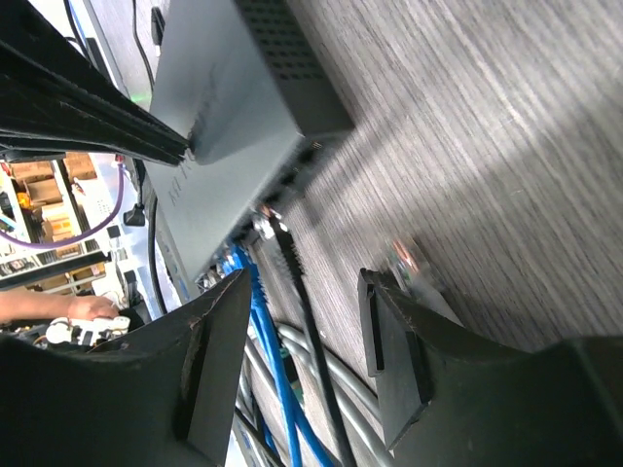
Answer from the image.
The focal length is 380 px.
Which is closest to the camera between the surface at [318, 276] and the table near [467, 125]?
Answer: the table near [467, 125]
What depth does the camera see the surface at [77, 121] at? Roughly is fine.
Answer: 143 millimetres
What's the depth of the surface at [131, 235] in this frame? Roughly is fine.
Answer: 722 millimetres
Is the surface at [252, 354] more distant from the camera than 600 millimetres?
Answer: no
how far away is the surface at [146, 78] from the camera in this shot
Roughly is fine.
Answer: 340 millimetres
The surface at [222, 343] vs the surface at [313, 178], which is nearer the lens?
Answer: the surface at [222, 343]
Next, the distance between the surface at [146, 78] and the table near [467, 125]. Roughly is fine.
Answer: 325 millimetres
